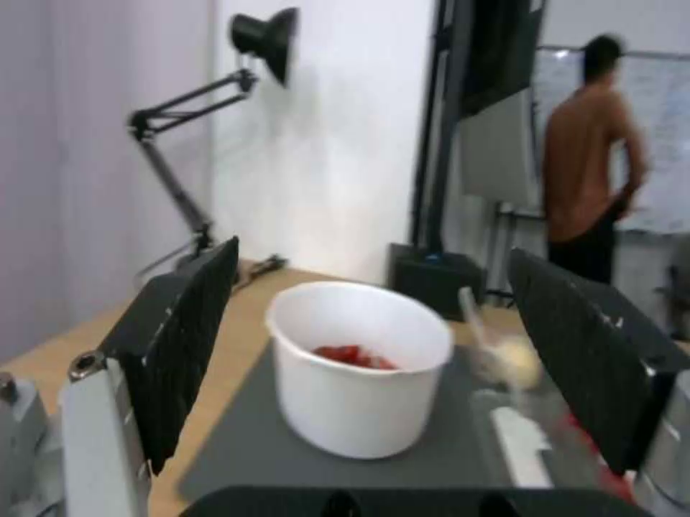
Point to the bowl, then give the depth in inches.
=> (359,377), 13.8 inches
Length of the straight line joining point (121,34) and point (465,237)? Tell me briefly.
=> ~110.6 inches
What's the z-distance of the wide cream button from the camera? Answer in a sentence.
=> I can't tell, because I don't see any wide cream button.
